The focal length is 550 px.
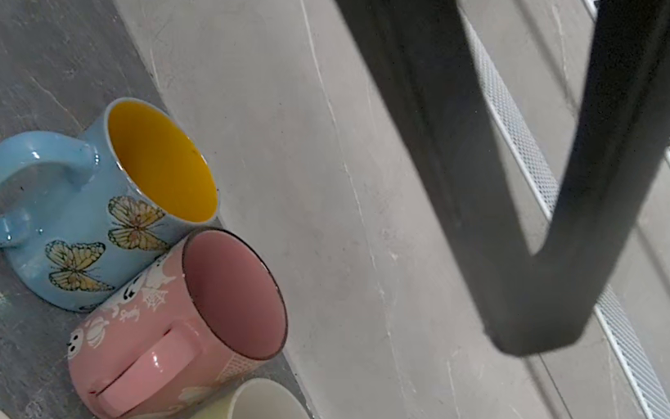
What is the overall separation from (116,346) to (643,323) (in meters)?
0.417

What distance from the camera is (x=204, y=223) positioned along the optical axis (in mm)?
354

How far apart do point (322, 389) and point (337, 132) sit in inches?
9.82

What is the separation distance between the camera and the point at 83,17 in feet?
1.909

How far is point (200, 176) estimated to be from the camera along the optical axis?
0.391m

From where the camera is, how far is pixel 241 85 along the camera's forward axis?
2.036ft

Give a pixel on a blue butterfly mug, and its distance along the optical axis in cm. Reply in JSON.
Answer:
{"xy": [78, 211], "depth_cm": 32.9}

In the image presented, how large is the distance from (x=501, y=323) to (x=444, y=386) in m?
0.479

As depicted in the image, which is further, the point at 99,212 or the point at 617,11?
the point at 99,212

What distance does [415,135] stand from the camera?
6.5 cm

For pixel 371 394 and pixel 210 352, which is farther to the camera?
pixel 371 394

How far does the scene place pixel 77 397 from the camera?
348 millimetres

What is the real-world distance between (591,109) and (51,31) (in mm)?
549

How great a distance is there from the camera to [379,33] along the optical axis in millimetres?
61

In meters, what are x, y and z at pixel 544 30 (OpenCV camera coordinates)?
(0.183, -0.140, 0.495)

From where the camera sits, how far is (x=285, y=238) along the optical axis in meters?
0.597

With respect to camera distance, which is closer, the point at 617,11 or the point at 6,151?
the point at 617,11

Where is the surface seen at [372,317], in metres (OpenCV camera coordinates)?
(0.039, 0.105, 0.555)
